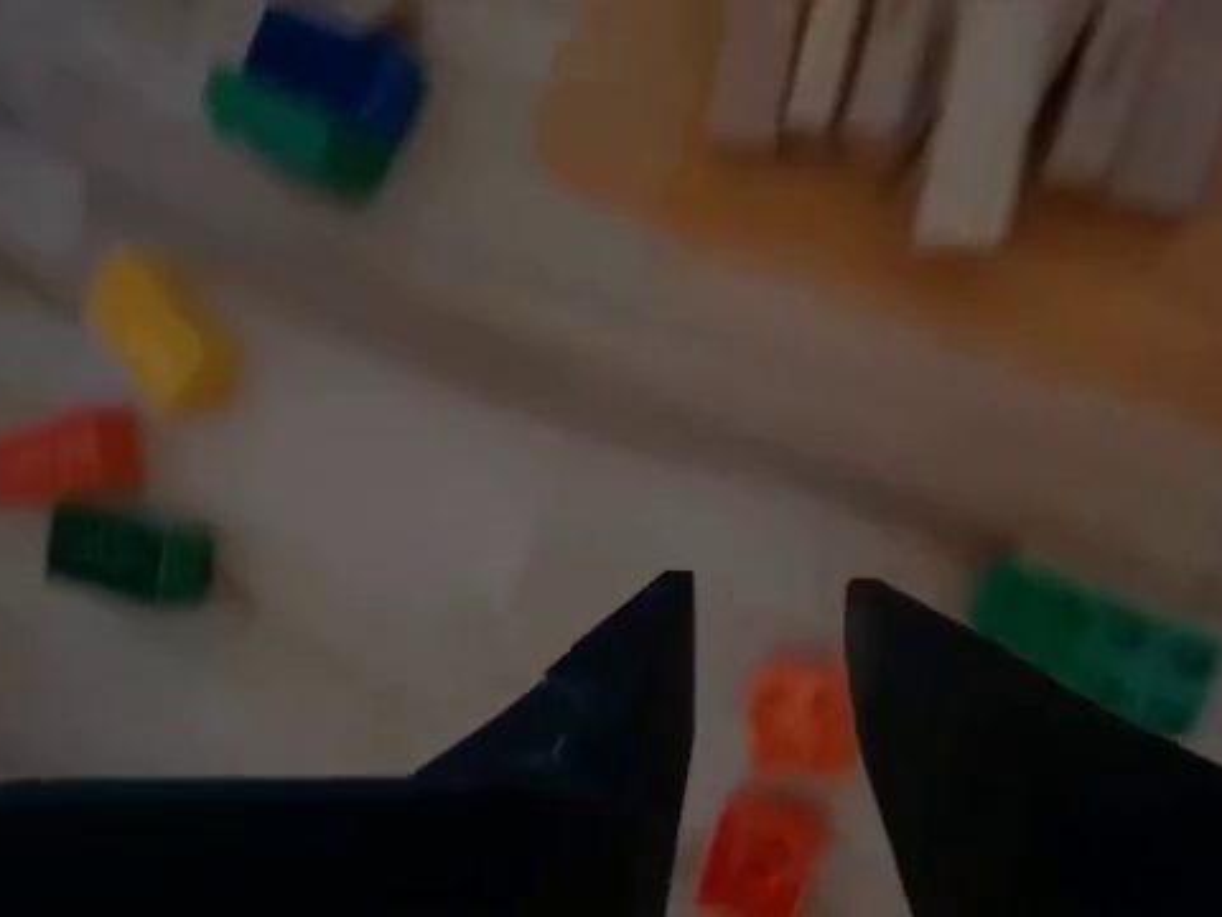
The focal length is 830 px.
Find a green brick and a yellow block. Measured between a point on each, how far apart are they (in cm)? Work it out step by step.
Green brick: at (123, 551), depth ~ 33.0 cm
Yellow block: at (146, 317), depth ~ 33.1 cm
Offset in the image plane ~ 9.5 cm
Depth offset = 33.1 - 33.0 = 0.1 cm
Distance = sqrt(offset in the image plane**2 + depth offset**2) = sqrt(9.5**2 + 0.1**2) = 9.5 cm
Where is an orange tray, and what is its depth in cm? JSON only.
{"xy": [1131, 304], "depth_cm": 24.1}
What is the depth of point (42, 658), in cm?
37.1
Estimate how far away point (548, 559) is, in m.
0.30
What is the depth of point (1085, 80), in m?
0.22
